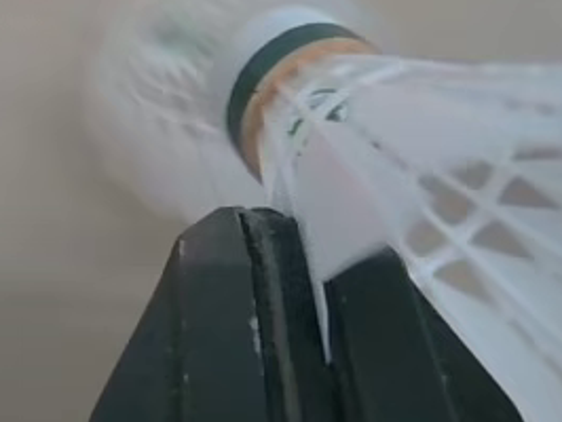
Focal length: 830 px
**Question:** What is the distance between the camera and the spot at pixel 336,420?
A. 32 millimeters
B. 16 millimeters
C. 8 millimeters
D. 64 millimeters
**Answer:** D

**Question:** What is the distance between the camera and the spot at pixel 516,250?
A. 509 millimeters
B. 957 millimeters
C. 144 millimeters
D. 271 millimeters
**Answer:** C

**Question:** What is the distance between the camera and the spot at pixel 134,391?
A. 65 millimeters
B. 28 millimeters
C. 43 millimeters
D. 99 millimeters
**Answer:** A

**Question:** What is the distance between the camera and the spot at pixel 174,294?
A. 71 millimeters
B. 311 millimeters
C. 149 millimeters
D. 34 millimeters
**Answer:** A

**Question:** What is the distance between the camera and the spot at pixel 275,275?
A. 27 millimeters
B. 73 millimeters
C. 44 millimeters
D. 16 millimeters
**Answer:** B

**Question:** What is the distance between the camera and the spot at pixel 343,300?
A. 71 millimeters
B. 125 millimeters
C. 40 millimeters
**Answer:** A

